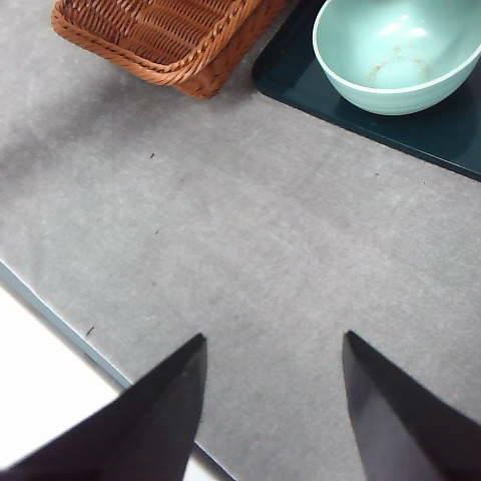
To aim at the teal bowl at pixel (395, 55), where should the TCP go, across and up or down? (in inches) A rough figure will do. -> right by 4 in / up by 3 in
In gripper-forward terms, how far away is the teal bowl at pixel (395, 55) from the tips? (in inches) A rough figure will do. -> 12 in
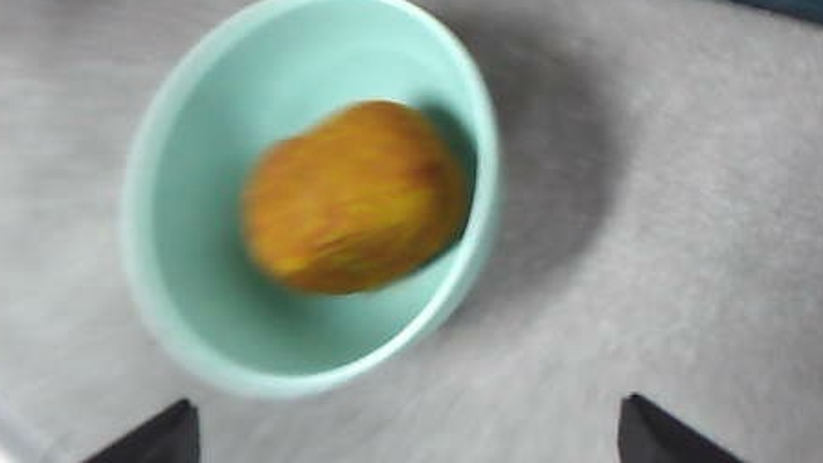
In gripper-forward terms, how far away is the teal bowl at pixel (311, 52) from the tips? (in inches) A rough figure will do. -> 7 in
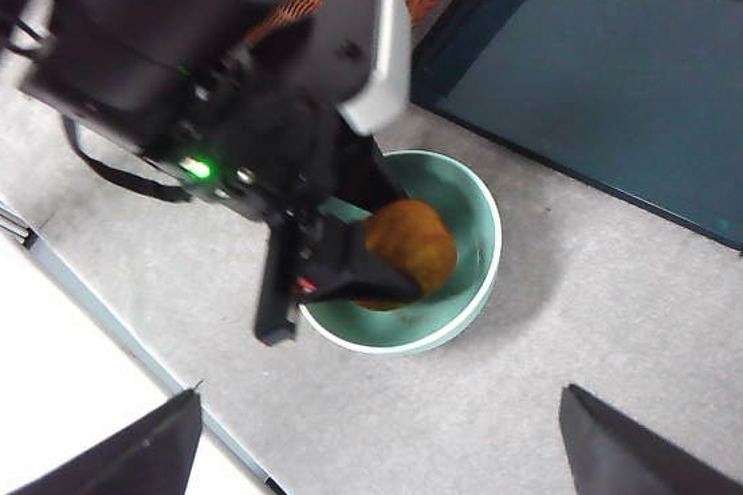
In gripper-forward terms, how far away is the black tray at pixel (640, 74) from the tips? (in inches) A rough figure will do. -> 11 in
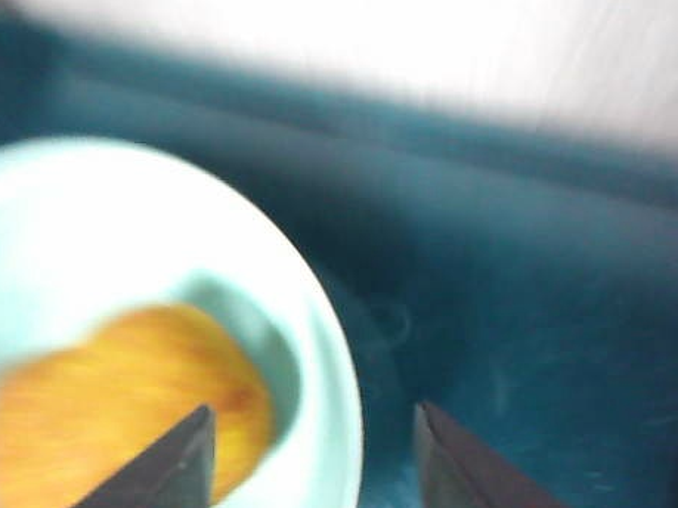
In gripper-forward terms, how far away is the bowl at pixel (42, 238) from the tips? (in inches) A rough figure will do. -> 2 in
